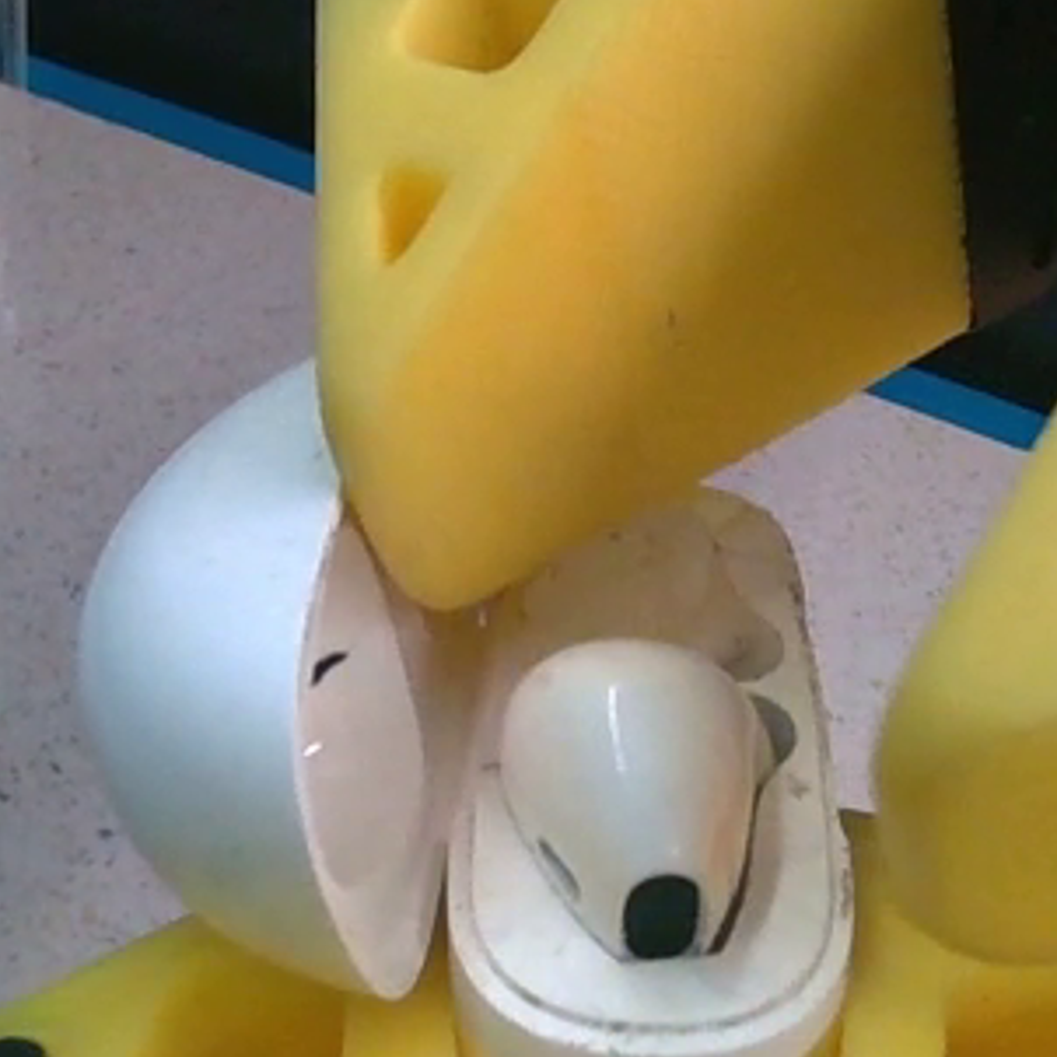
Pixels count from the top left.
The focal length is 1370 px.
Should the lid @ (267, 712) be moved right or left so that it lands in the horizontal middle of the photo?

Right

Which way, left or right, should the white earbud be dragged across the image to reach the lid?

Left

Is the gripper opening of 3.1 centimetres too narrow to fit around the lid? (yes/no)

No

